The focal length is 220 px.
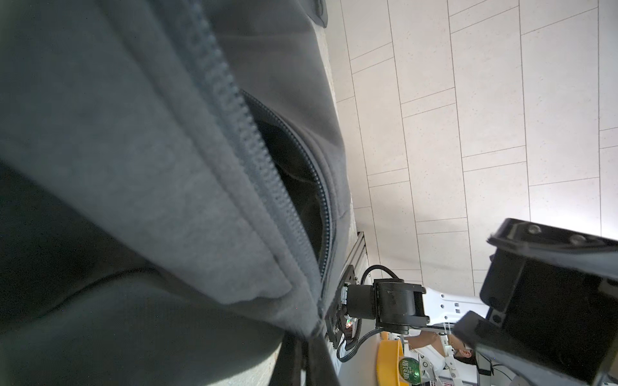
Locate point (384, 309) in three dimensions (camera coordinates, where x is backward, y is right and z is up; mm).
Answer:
(-397, 154, -183)

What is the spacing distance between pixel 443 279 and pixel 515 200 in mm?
274

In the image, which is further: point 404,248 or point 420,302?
point 404,248

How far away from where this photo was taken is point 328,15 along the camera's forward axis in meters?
0.671

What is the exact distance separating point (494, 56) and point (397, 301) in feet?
1.974

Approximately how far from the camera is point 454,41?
558 millimetres

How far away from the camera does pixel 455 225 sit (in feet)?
2.026

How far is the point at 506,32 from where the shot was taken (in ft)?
1.683

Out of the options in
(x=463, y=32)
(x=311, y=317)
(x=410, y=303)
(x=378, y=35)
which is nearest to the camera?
(x=311, y=317)

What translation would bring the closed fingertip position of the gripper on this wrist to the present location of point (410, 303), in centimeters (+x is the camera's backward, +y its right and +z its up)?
(-28.9, 19.5, -11.6)

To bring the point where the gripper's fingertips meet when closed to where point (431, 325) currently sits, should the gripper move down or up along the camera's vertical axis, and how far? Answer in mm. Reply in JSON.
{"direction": "down", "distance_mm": 155}

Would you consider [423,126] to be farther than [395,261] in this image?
No

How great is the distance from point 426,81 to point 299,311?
2.354ft

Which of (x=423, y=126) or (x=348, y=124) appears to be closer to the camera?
(x=423, y=126)

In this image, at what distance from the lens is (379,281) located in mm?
436

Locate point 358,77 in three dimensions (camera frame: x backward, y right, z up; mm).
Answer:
(-669, 177, 365)

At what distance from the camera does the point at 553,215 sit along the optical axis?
20.65 inches

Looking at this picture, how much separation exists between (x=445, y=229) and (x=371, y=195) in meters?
0.228

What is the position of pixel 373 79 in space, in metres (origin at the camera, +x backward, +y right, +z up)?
(-0.654, 0.219, 0.350)

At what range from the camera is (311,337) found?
0.254ft

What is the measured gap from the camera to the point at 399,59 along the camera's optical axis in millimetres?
616

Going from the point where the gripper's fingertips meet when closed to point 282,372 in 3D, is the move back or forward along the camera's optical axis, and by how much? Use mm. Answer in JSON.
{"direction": "back", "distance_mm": 32}

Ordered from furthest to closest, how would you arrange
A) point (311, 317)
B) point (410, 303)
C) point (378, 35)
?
point (378, 35), point (410, 303), point (311, 317)

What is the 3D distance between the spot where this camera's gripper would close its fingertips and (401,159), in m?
0.664

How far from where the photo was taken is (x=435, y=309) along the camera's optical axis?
1.282 feet

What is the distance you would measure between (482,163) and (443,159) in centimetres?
8.9

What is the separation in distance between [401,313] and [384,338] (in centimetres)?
46.8
